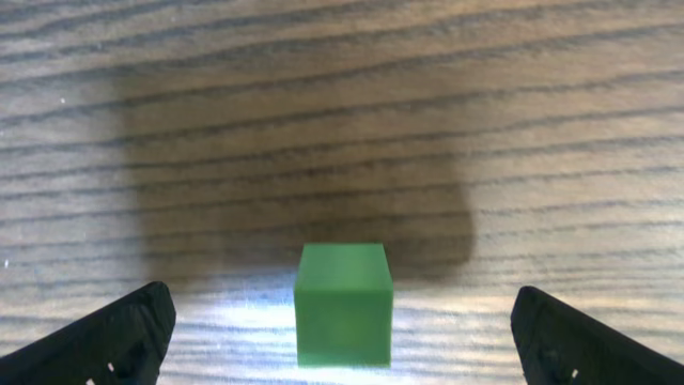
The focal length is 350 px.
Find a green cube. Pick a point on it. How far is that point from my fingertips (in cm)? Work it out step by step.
Where the fingertips would meet: pixel (343, 300), depth ≈ 9.8 cm
Green cube: pixel (343, 287), depth ≈ 9.5 cm
Forward = object depth − fingertip depth = 9.5 − 9.8 = -0.3 cm
Right of the fingertips ≈ 0.0 cm
Down from the fingertips ≈ -0.4 cm
Total distance = √(forward² + right² + down²) = √((-0.3)² + 0.0² + (-0.4)²) = 0.5 cm
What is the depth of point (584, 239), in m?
0.12
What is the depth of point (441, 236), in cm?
12.0
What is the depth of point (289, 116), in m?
0.11
